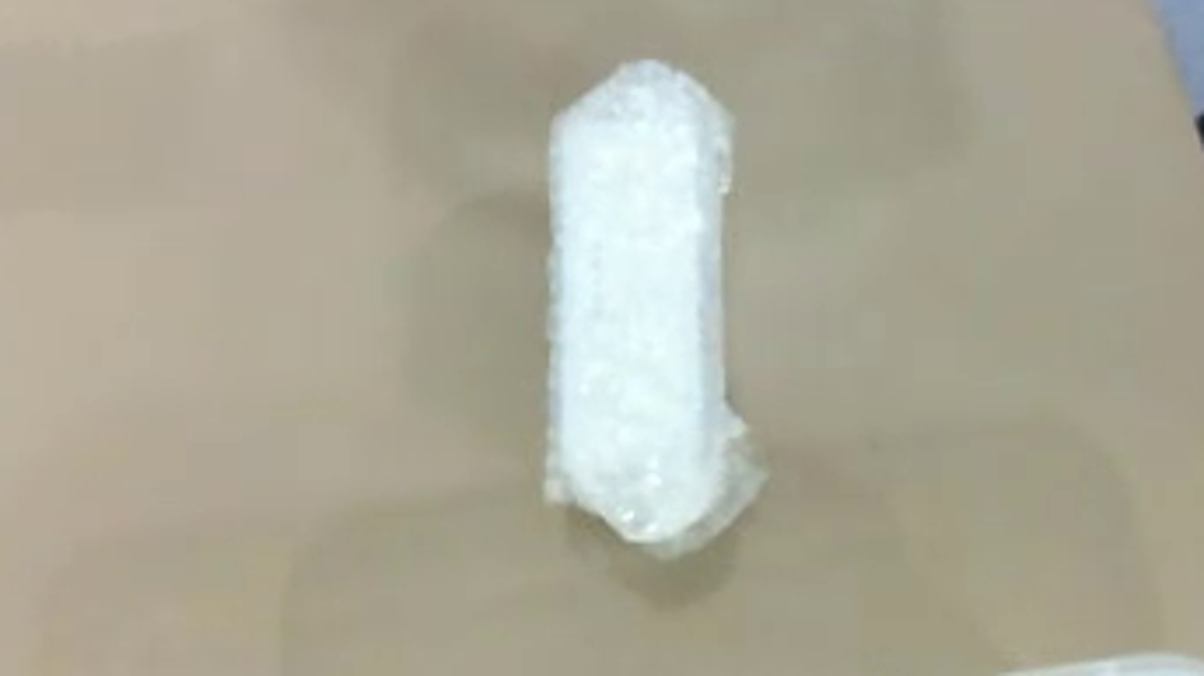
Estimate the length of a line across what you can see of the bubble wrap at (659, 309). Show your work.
True span ≈ 5.8 cm
Opposite edges: (551, 309), (722, 309)
Span in pixels = 722 - 551 = 171 px
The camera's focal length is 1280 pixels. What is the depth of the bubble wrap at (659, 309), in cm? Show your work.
Distance from the camera = focal length * true span / span in pixels = 1280 * 5.8 / 171 = 43.4 cm
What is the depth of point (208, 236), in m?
0.52
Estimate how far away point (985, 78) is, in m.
0.55
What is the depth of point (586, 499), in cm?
41.2
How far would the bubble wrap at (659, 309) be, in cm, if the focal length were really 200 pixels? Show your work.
Distance from the camera = focal length * true span / span in pixels = 200 * 5.8 / 171 = 6.8 cm
